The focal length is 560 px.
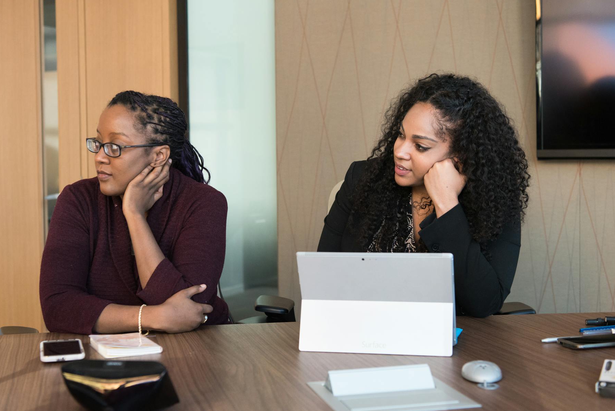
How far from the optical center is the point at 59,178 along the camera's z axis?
3.35 metres

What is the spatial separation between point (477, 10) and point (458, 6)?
0.09 meters

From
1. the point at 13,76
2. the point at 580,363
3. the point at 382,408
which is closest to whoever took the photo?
the point at 382,408

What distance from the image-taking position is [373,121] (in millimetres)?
3020

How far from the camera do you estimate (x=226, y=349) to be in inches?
48.5

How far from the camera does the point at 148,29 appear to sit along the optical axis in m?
3.23

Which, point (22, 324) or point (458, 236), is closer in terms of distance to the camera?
point (458, 236)

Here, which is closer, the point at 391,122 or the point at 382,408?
the point at 382,408

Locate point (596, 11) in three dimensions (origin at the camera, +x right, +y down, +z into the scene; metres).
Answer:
(1.35, -0.91, 2.64)

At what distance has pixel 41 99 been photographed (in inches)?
134

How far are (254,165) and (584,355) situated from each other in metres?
2.30

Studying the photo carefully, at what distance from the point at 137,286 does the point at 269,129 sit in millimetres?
1711

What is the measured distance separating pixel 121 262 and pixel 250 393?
2.76 feet

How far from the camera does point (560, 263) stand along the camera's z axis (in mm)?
2825

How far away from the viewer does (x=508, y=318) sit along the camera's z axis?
1522 millimetres

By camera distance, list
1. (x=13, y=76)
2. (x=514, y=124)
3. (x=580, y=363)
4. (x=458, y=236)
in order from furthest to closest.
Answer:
(x=13, y=76)
(x=514, y=124)
(x=458, y=236)
(x=580, y=363)

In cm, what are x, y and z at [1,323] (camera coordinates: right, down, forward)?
(-187, 72, 344)

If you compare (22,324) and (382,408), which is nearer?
(382,408)

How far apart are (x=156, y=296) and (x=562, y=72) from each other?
218 centimetres

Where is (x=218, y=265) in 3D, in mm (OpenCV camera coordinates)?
(-257, 174, 1630)

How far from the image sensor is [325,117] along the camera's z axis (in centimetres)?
306

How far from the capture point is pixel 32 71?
3386 millimetres

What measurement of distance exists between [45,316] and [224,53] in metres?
2.16
